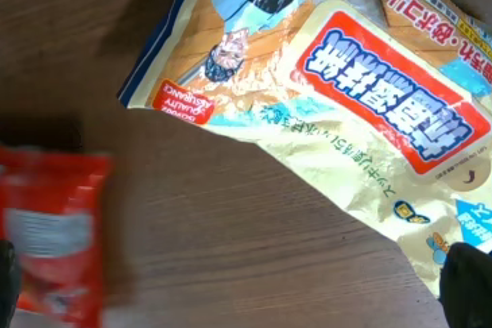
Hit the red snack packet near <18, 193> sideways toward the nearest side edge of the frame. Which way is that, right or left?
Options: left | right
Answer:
left
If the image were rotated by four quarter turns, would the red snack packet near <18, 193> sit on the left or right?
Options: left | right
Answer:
left
